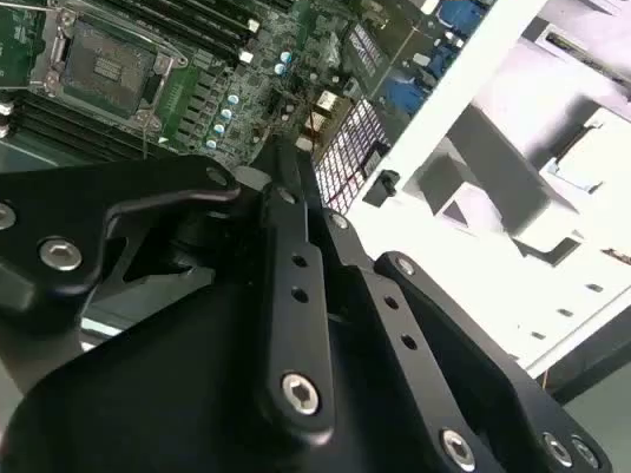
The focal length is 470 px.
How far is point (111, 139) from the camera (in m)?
0.37
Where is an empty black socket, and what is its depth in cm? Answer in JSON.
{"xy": [106, 53], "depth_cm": 33.4}
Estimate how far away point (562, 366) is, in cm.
177.8
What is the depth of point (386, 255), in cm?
12.0
